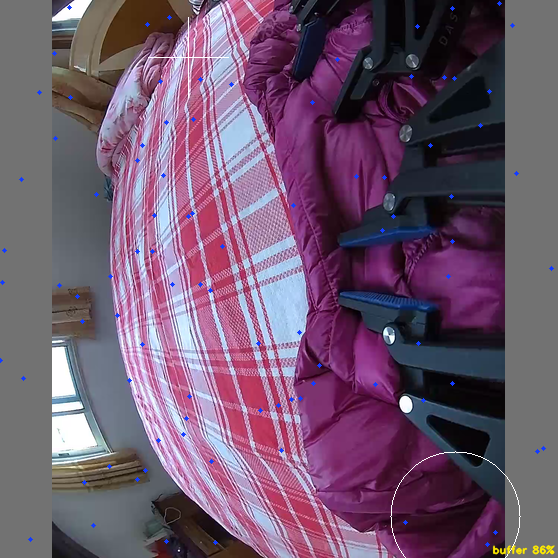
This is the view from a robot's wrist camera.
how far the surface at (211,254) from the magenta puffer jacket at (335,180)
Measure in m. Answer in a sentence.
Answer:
The Euclidean distance from the surface at (211,254) to the magenta puffer jacket at (335,180) measures 0.138 m.
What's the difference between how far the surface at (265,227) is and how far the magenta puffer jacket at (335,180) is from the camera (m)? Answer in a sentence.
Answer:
The depth offset of the surface at (265,227) relative to the magenta puffer jacket at (335,180) is 0.048 m.
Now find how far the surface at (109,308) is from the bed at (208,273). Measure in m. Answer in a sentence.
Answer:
Taking depth into account, the bed at (208,273) and the surface at (109,308) are 1.684 m apart.
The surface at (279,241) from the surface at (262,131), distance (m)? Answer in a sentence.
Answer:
The straight-line distance between the surface at (279,241) and the surface at (262,131) is 0.094 m.
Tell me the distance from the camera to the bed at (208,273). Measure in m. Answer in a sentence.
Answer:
The camera sees the bed at (208,273) at a depth of 0.214 m.
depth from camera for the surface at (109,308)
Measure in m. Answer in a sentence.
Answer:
Looking through the camera, the surface at (109,308) is about 1.370 m away.
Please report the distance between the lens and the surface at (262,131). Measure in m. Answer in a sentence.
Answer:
Relative to the camera, the surface at (262,131) sits at a depth of 0.158 m.
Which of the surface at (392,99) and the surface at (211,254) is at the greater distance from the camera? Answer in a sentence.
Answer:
Of the surface at (392,99) and the surface at (211,254), the more remote from the camera is the surface at (211,254).
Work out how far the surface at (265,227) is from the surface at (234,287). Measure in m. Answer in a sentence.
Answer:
As the crow flies, the surface at (265,227) to the surface at (234,287) is 0.058 m.
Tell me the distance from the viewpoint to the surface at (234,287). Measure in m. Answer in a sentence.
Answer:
The surface at (234,287) has a depth from the camera of 0.189 m.
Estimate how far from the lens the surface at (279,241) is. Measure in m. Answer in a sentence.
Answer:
From the lens, the surface at (279,241) is about 0.156 m away.
